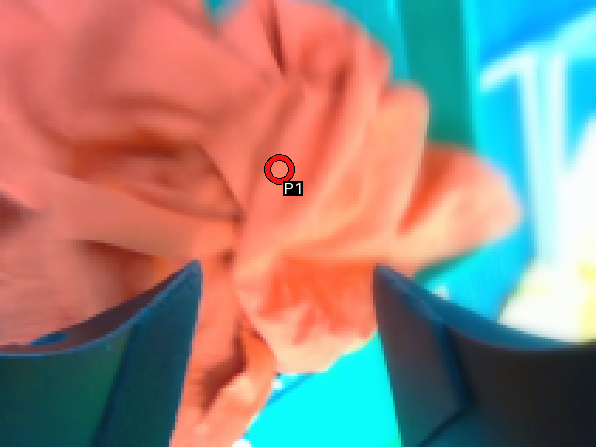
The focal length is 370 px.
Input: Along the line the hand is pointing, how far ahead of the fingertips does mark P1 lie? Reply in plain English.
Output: That'd be 5.6cm.
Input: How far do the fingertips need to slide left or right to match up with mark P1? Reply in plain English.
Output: 0.6cm left or so.
